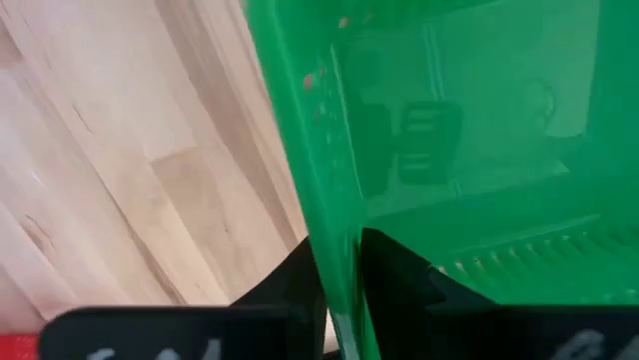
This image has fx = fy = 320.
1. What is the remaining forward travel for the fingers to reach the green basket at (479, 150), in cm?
Approximately 6.5 cm.
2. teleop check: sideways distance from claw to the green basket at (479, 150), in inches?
Roughly 2.9 in right for the green basket at (479, 150).
